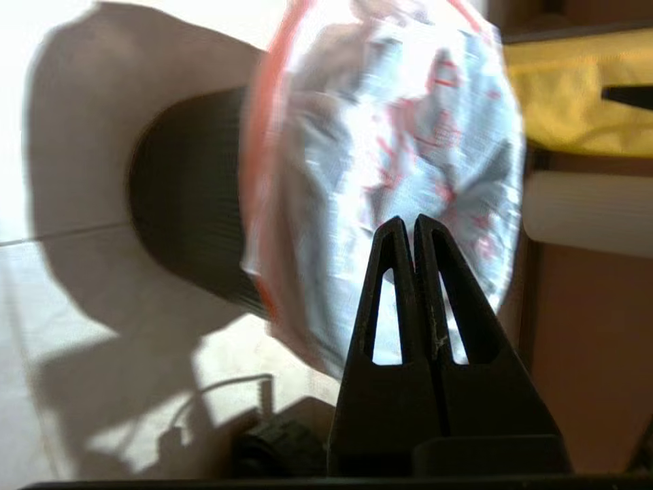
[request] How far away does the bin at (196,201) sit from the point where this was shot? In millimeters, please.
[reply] 346mm
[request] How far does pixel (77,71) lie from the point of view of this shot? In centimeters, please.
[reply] 37.5cm
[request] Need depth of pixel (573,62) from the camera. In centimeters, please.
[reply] 71.3cm
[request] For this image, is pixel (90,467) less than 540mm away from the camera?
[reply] Yep
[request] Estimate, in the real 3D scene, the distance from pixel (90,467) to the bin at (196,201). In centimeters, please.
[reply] 27.9cm
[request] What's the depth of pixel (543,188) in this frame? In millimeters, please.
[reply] 848mm
